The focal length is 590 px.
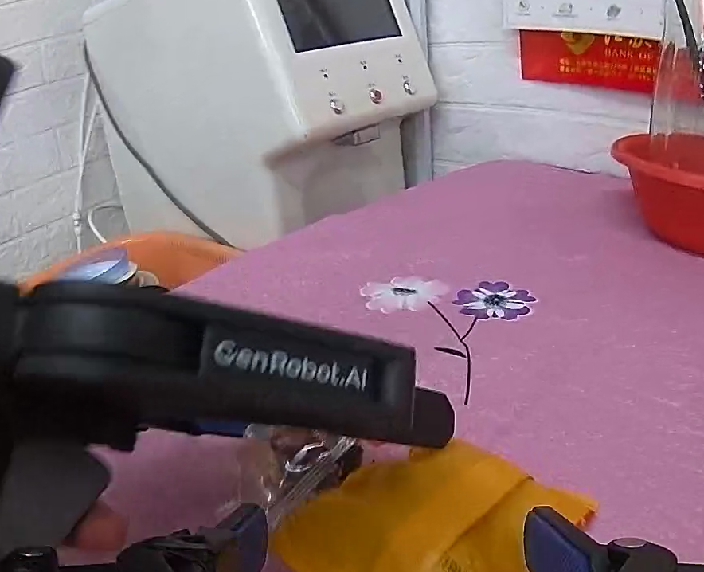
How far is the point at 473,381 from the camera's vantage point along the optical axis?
26.8 cm

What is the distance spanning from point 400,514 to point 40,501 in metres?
0.098

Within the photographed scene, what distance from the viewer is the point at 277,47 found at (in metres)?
0.534

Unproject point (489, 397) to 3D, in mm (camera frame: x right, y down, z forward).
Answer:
(61, 49, 256)

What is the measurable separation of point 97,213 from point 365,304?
71.4 cm

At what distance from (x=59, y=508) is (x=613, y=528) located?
6.87 inches

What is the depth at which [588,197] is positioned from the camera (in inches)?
19.98

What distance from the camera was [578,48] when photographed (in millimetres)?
546

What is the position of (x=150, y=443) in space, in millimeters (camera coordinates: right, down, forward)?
(-95, 70, 258)

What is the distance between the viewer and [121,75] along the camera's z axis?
728 mm

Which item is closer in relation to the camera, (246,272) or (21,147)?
(246,272)

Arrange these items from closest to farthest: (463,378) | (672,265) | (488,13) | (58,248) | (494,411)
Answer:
(494,411), (463,378), (672,265), (488,13), (58,248)

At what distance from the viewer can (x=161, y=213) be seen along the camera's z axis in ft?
2.586

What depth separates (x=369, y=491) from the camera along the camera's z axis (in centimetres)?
16.7

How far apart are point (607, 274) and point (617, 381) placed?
4.90 inches

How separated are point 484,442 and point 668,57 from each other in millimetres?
340

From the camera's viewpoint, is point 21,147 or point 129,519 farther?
point 21,147

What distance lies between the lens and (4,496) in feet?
0.388

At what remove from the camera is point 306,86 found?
1.815 feet

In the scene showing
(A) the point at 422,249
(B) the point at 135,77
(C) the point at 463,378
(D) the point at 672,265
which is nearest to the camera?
(C) the point at 463,378

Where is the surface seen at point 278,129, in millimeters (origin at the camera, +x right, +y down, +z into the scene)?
(-73, -154, 565)

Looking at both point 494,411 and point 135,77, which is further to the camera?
point 135,77

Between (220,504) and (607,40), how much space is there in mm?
543
